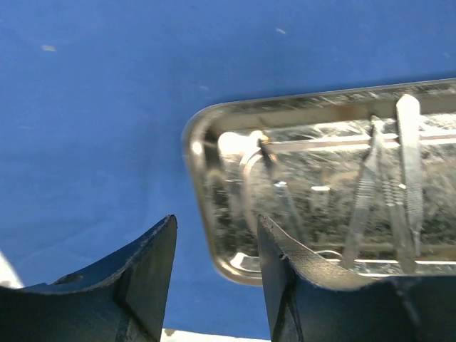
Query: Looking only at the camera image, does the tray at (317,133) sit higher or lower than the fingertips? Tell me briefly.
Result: In the camera image, the tray at (317,133) appears higher than the fingertips.
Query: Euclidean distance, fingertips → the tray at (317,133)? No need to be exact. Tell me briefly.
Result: Straight-line range from the fingertips to the tray: 9 cm.
